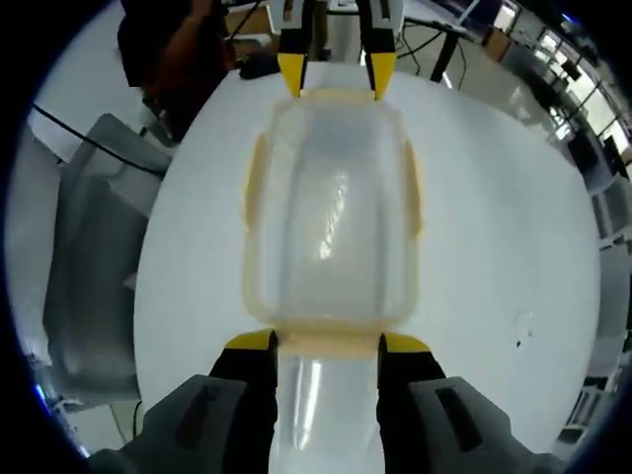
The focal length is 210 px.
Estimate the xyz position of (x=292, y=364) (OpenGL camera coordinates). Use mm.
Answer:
(-34, -132, -192)

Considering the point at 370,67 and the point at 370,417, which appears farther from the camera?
the point at 370,417

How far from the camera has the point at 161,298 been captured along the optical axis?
20.8cm

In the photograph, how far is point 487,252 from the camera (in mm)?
217

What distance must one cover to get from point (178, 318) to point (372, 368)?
0.784 ft

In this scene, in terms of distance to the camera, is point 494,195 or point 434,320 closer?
point 434,320

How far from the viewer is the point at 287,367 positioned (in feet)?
0.628

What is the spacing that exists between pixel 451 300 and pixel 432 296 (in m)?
0.029

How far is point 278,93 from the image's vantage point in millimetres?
288

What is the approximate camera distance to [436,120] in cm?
27.1

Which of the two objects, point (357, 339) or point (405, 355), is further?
point (357, 339)

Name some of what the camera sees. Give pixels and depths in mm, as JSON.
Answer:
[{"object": "container", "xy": [326, 217], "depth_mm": 148}]

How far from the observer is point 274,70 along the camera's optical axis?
30.2 centimetres

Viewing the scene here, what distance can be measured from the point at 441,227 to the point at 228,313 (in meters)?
0.268

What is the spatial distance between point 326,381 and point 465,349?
0.564ft

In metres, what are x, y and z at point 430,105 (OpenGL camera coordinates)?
(0.188, 0.242, -0.282)

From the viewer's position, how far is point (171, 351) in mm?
191

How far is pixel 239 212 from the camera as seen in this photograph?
0.234 m
